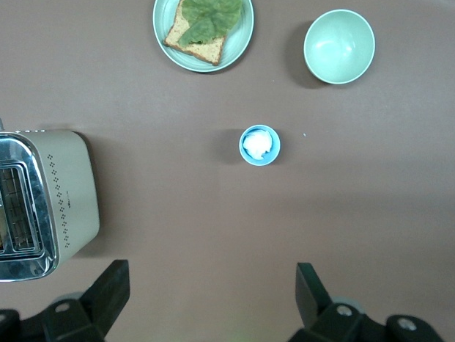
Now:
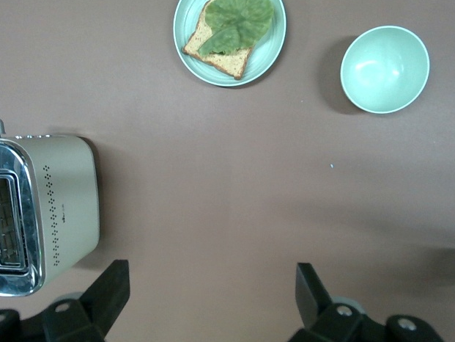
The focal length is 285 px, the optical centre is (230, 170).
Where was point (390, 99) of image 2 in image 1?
[347, 71]
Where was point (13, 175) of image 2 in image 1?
[21, 164]
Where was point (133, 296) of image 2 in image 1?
[137, 277]
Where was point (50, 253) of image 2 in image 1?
[61, 235]
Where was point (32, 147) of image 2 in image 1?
[36, 138]
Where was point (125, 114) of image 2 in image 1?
[114, 105]
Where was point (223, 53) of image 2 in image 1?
[201, 43]
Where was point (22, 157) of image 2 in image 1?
[29, 147]
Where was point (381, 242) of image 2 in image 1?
[353, 197]
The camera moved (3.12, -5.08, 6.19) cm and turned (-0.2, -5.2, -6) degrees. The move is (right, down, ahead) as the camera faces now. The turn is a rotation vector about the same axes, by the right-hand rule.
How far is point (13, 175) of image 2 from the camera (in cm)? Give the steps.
Same point in image 1: (21, 164)
Lens distortion: small
With the camera's turn undone = (21, 164) rotated by (0.2, 5.2, 6) degrees = (60, 144)
Parallax in x = 60 - 13 = 47 px
Pixels from centre = 60 - 230 = -170 px
Depth = (focal length × move right - pixels from centre × move ahead) / parallax = (285 × 3.12 - (-170) × 6.19) / 47 = (889.2 - (-1052.3)) / 47 = 1941.5 / 47 = 41.3 cm
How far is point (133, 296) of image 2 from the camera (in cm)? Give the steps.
Same point in image 1: (137, 277)
Lens distortion: small
With the camera's turn undone = (137, 277) rotated by (0.2, 5.2, 6) degrees = (155, 264)
Parallax in y = 264 - 296 = -32 px
Pixels from centre = 264 - 170 = 94 px
Depth = (focal length × move down - pixels from centre × move ahead) / parallax = (285 × (-5.08) - 94 × 6.19) / (-32) = (-1447.8 - 581.86) / (-32) = -2029.66 / (-32) = 63.4 cm
